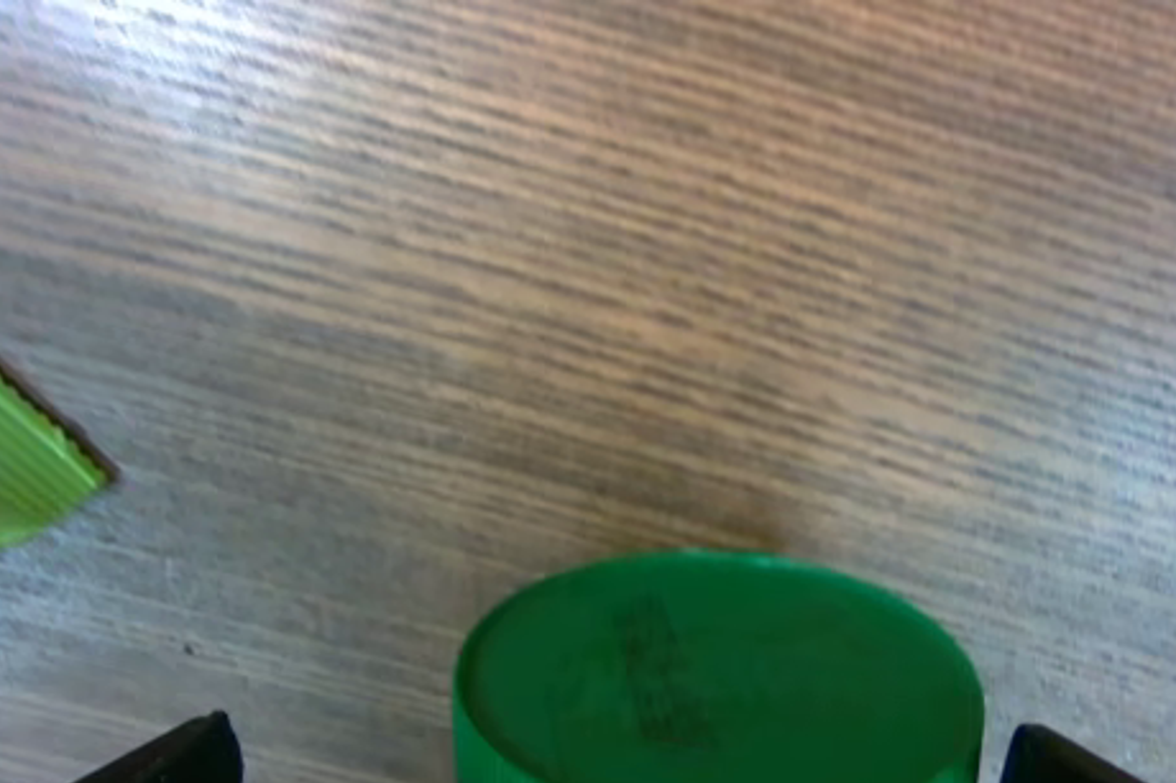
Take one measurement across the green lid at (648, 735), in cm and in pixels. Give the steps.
Physical size: about 5.8 cm
Opposite edges: (456, 735), (980, 735)
Apparent size = 980 - 456 = 524 px
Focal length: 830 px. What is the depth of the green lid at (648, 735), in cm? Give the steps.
Depth = focal length * physical size / apparent size = 830 * 5.8 / 524 = 9.2 cm
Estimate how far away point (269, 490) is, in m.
0.137
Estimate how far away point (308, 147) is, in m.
0.121
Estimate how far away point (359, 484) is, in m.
0.136
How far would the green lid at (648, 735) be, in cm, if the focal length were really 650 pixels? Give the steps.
Depth = focal length * physical size / apparent size = 650 * 5.8 / 524 = 7.2 cm
